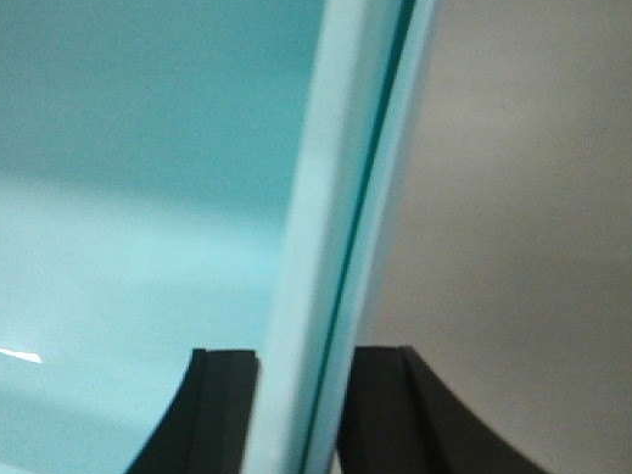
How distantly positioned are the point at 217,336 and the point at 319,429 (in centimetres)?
11.2

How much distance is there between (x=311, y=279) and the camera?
98 millimetres

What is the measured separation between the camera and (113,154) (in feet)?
0.676

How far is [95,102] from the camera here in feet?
0.696

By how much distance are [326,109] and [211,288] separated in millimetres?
116

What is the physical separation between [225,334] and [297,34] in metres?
0.113

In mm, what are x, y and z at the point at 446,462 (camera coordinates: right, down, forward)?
(16, 28, 78)

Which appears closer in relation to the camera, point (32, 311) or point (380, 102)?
point (380, 102)

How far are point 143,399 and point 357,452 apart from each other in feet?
0.484

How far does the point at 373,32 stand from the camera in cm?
9.6

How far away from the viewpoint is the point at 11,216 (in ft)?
0.719

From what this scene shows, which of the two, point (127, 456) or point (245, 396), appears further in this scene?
point (127, 456)

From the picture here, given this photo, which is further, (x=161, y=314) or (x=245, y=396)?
(x=161, y=314)

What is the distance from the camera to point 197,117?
0.667 feet

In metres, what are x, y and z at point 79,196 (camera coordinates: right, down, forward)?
(-0.082, -0.014, 0.208)

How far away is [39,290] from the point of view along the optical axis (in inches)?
8.55

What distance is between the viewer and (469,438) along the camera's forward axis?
0.083 metres

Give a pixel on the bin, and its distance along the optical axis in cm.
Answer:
(91, 196), 20.6 cm
